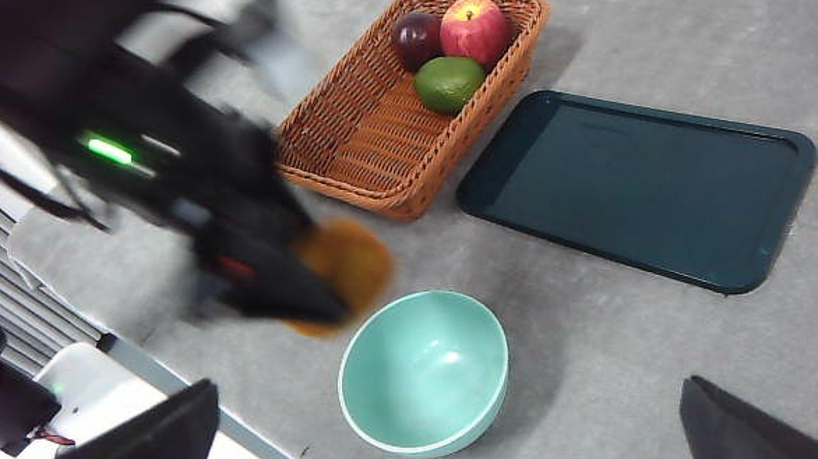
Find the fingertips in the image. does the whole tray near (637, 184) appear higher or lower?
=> higher
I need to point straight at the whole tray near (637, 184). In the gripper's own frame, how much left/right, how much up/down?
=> right by 15.7 cm; down by 7.1 cm
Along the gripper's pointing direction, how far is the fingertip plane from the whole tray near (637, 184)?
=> 40.6 cm
